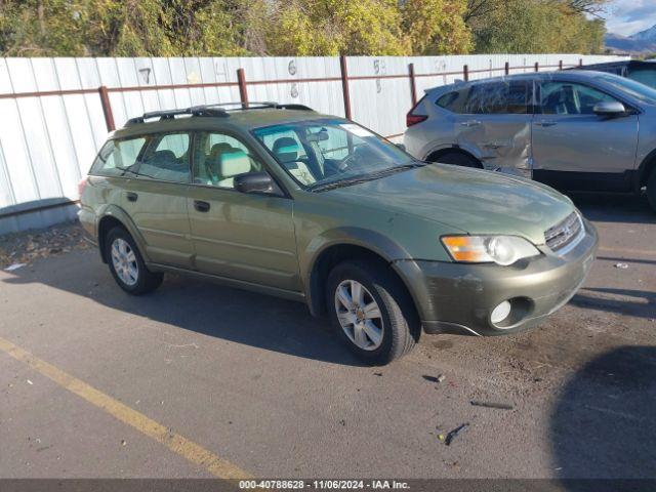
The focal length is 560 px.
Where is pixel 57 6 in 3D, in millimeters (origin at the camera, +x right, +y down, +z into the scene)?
(-6379, -5653, 13258)

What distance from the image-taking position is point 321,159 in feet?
14.0

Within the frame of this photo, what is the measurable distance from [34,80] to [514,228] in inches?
291

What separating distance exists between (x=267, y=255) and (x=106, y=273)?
319cm

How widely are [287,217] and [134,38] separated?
11210 millimetres

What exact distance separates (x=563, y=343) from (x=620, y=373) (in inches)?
18.6

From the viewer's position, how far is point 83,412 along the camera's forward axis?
352 cm

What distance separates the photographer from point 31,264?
7055 mm

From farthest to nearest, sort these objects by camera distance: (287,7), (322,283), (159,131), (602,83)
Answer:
1. (287,7)
2. (602,83)
3. (159,131)
4. (322,283)

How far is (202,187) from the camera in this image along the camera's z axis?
177 inches

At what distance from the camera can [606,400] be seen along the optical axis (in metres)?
3.07

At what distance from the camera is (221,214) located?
430 centimetres

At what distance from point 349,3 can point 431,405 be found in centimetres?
1833

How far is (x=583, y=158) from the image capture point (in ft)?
21.5

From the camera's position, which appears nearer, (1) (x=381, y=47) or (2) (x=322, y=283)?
(2) (x=322, y=283)

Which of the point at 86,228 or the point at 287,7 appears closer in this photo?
the point at 86,228

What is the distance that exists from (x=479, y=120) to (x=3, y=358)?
5.89 m

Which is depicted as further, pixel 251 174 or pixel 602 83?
pixel 602 83

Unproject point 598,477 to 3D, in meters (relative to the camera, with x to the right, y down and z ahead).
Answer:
(1.21, 1.04, 2.52)

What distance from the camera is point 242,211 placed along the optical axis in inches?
164

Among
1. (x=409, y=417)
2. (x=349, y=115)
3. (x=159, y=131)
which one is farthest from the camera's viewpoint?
(x=349, y=115)

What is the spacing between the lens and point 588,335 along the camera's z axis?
3.82 m

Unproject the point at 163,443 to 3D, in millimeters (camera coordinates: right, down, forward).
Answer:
(-914, 1096, 3117)
